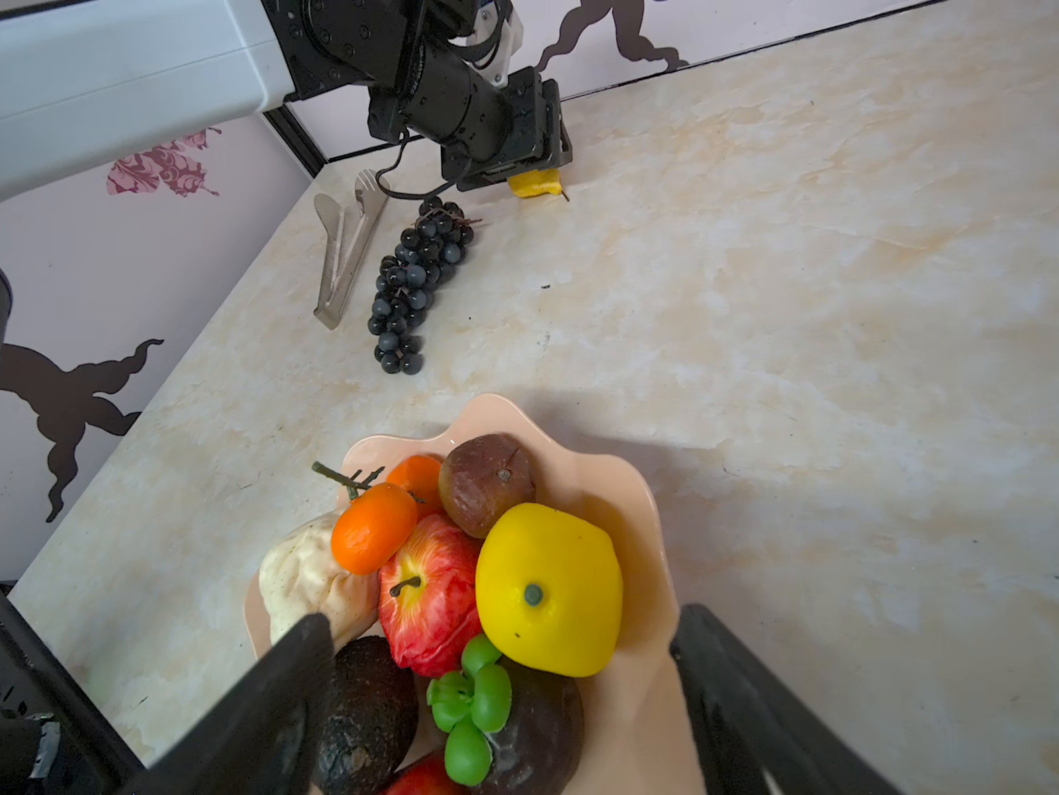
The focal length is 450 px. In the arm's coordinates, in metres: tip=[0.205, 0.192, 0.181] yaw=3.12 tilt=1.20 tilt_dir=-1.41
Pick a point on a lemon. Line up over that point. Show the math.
Lemon: at (545, 584)
Spot straight below the gripper: (635, 698)
Offset right in the image ≈ -0.013 m
Offset up in the image ≈ 0.027 m
Image right, in the arm's axes = (cos(yaw), sin(yaw)) = (cos(3.12), sin(3.12)) = (-1.000, 0.022)
Image up, in the arm's axes = (-sin(yaw), cos(yaw)) = (-0.022, -1.000)
Move = offset right × image right + offset up × image up = -0.013 × (-1.000, 0.022) + 0.027 × (-0.022, -1.000) = (0.012, -0.027) m
Goal = tip + move = (0.205, 0.192) + (0.012, -0.027) = (0.217, 0.165) m
Distance to move = √(0.012² + (-0.027)²) = 0.030 m
Already lined up (within 0.02 m)? 0.030 ≥ 0.02, so no
